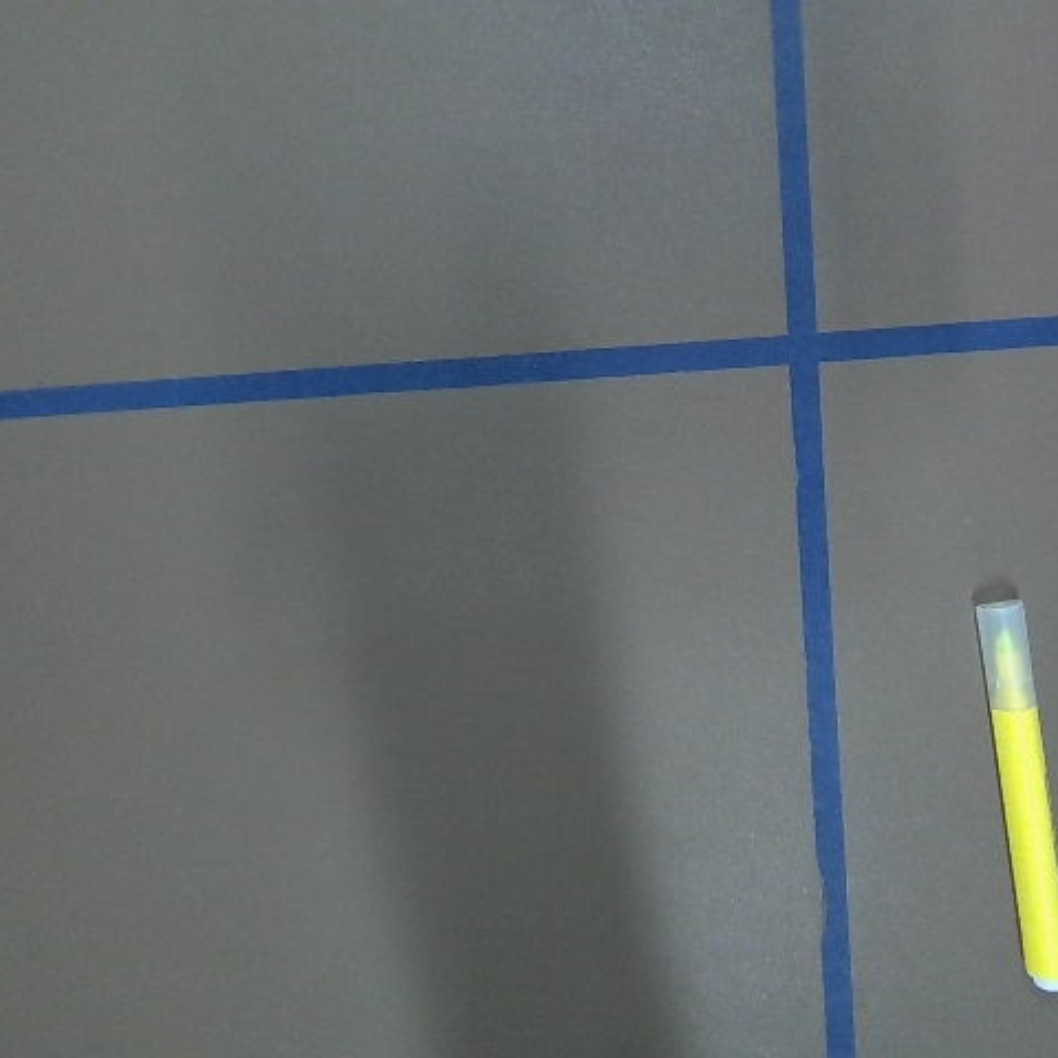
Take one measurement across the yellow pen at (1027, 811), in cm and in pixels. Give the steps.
Actual size: about 13.4 cm
Edges: (998, 602), (1053, 990)
Apparent size = sqrt((1053 - 998)^2 + (990 - 602)^2) = 392 px
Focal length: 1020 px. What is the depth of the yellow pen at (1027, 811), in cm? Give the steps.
Depth = focal length * actual size / apparent size = 1020 * 13.4 / 392 = 34.9 cm
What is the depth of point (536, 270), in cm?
35.1
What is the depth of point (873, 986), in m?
0.36
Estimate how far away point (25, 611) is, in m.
0.36
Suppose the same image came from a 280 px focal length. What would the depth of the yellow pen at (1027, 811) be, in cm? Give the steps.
Depth = focal length * actual size / apparent size = 280 * 13.4 / 392 = 9.6 cm
